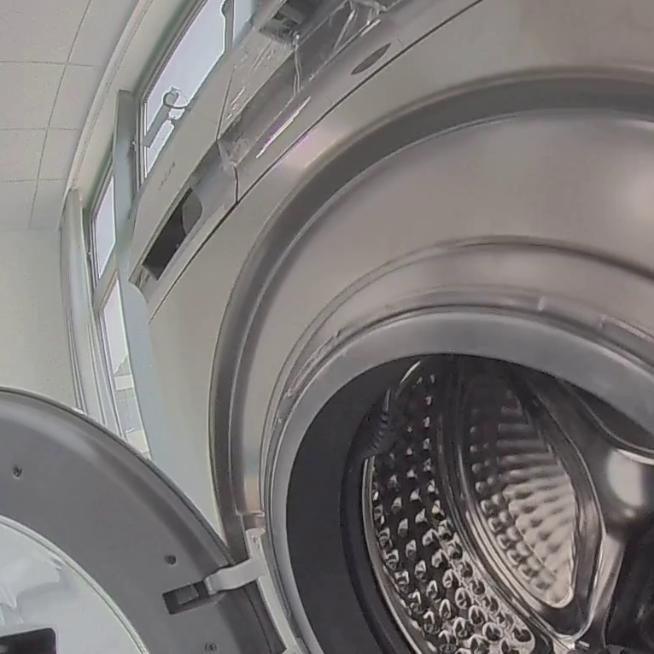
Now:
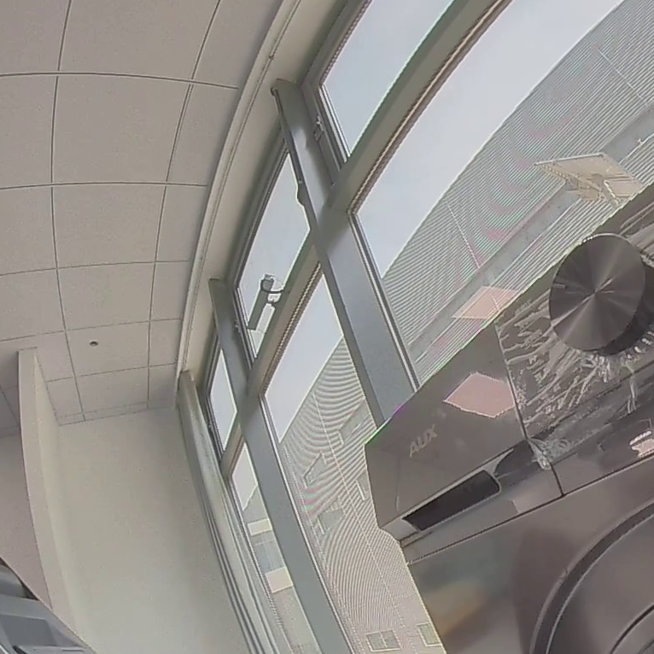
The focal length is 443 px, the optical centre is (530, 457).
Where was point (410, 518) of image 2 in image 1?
[148, 264]
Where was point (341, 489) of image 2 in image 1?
hidden
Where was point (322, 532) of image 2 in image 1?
hidden
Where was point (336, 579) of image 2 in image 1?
hidden
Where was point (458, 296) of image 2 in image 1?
hidden
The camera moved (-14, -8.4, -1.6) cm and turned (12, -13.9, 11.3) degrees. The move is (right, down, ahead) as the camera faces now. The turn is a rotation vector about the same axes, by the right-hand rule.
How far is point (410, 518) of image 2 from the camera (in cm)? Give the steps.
Match in image 1: (148, 264)
Lens distortion: too large to triangulate
Depth by eye: about 36.8 cm
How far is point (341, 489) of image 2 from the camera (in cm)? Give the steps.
Match in image 1: hidden, so can't triangulate
Depth by eye: about 192.8 cm
